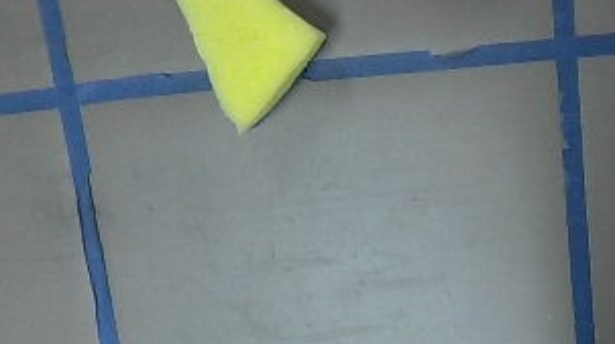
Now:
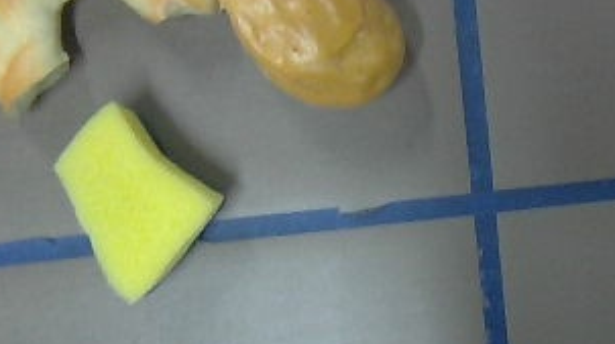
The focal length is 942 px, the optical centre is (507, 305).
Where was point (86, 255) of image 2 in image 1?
[199, 89]
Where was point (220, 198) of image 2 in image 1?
[323, 37]
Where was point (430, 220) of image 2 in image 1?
[515, 64]
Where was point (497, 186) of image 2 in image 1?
[579, 31]
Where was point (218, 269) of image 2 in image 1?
[319, 106]
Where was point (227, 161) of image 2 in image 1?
[328, 3]
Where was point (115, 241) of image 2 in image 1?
[227, 70]
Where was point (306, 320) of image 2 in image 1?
[397, 157]
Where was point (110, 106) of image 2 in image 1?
out of view
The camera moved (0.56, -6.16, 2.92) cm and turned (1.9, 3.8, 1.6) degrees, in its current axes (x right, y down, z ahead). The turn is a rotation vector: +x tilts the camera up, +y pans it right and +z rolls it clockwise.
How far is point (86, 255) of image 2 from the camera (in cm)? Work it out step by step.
Match in image 1: (199, 89)
Lens distortion: small
With the camera's turn undone = (199, 89) rotated by (-1.9, -3.8, -1.6) degrees = (125, 126)
Parallax in y = 126 - 255 = -129 px
Pixels from centre = 126 - 305 = -179 px
Depth = (focal length * move down - pixels from centre * move ahead) / parallax = (942 * (-6.16) - (-179) * 2.92) / (-129) = (-5802.72 - (-522.68)) / (-129) = -5280.04 / (-129) = 40.9 cm
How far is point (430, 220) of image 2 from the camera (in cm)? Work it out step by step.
Match in image 1: (515, 64)
Lens distortion: small
With the camera's turn undone = (515, 64) rotated by (-1.9, -3.8, -1.6) degrees = (446, 97)
Parallax in y = 97 - 220 = -123 px
Pixels from centre = 97 - 305 = -208 px
Depth = (focal length * move down - pixels from centre * move ahead) / parallax = (942 * (-6.16) - (-208) * 2.92) / (-123) = (-5802.72 - (-607.36)) / (-123) = -5195.36 / (-123) = 42.2 cm
